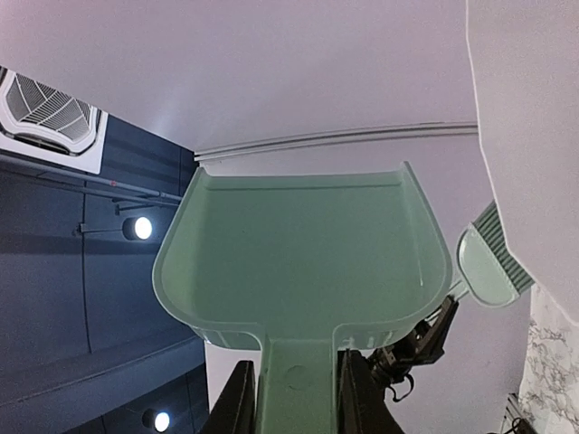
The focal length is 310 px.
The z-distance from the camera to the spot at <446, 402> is 66 cm.
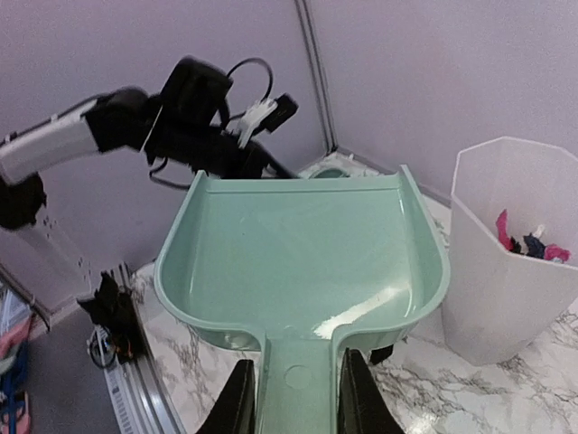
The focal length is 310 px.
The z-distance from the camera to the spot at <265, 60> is 76 cm.
